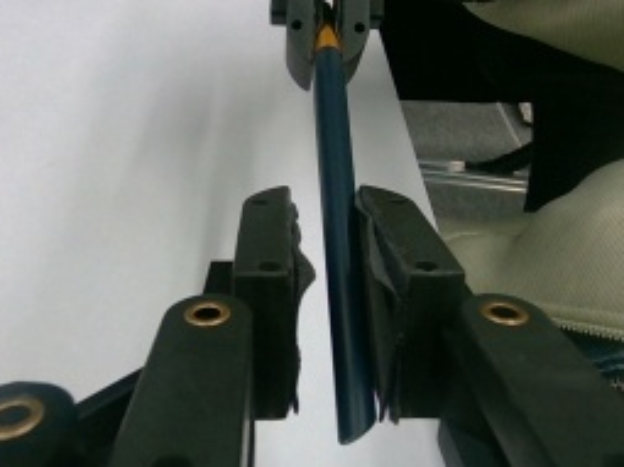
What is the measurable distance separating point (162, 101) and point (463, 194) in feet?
3.521

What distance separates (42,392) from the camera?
0.063 meters

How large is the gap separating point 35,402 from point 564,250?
0.261 meters

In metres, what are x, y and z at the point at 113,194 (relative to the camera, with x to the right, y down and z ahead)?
(-0.093, -0.018, 0.246)

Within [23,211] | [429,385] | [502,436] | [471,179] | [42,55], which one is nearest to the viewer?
[502,436]

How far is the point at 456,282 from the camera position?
0.272 ft

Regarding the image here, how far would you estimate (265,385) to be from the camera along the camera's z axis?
8.6cm

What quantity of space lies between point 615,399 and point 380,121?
277mm

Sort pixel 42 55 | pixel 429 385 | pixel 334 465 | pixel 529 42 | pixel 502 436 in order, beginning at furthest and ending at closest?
pixel 529 42 > pixel 42 55 > pixel 334 465 > pixel 429 385 > pixel 502 436

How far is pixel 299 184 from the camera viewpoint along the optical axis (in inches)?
10.63

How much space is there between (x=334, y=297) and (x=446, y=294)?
30mm

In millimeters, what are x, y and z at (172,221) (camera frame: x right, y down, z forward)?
(-63, -5, 238)

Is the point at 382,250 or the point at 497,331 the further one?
the point at 382,250

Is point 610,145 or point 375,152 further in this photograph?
point 610,145

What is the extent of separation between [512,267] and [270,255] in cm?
23.6

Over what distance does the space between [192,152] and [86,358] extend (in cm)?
13.0

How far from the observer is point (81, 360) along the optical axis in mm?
180

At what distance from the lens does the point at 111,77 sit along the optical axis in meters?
0.323

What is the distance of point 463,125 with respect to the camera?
1509mm

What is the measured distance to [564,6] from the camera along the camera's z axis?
12.54 inches

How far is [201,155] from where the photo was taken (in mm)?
278

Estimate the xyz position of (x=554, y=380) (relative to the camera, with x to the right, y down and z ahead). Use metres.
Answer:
(0.029, 0.018, 0.064)
